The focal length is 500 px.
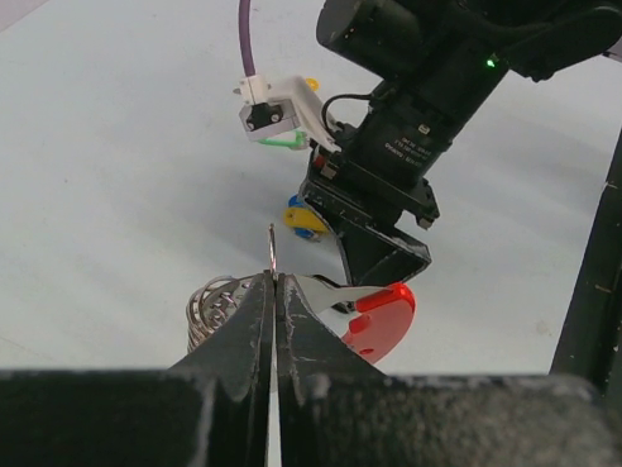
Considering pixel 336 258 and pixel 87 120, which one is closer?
pixel 336 258

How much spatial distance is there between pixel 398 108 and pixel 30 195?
358mm

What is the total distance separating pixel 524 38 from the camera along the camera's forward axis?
257mm

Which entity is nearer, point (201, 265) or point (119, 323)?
point (119, 323)

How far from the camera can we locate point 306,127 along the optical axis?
332 millimetres

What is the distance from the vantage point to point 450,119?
12.21 inches

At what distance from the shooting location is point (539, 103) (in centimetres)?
58.8

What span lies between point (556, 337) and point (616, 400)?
0.06 m

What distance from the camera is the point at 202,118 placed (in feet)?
1.73

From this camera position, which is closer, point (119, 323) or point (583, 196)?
point (119, 323)

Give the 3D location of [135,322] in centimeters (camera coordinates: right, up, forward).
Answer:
(-14.5, -7.3, 40.1)

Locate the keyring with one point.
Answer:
(218, 306)

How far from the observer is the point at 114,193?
465mm

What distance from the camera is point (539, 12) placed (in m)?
0.26

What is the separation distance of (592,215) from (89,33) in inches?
23.73

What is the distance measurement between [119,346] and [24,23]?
0.45 meters

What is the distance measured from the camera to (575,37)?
253mm

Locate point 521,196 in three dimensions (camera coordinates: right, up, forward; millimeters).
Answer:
(212, 37, 510)
